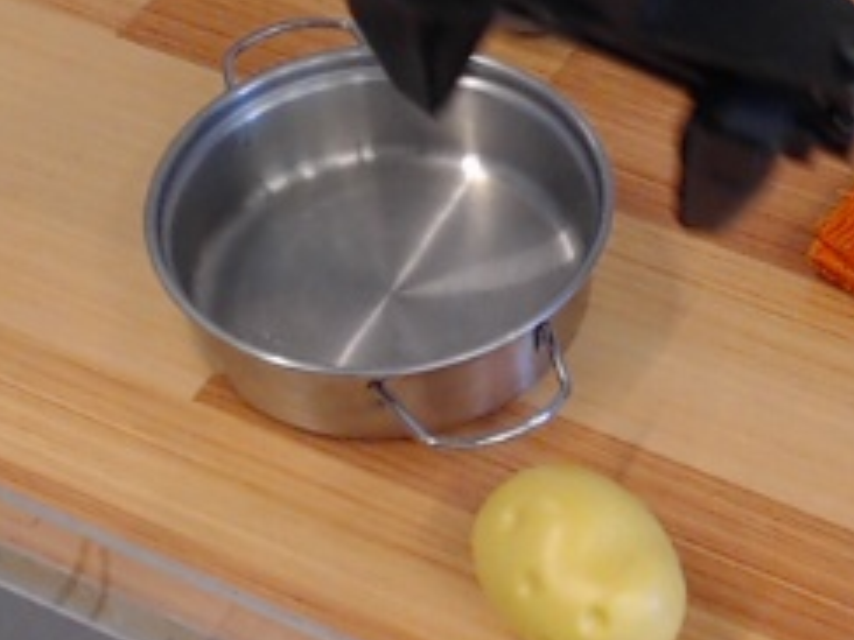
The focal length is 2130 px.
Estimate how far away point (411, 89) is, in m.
0.385
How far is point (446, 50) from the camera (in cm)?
38.1
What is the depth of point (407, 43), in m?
0.363
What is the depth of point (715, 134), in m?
0.341
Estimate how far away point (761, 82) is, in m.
0.338
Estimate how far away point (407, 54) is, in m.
0.368
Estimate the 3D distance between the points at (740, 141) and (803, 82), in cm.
1.7
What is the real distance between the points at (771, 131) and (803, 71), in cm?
1.6
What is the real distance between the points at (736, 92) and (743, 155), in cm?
1.0
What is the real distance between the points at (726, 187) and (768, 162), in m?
0.018
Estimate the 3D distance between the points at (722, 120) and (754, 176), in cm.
1.3
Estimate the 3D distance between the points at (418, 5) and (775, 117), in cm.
6.3
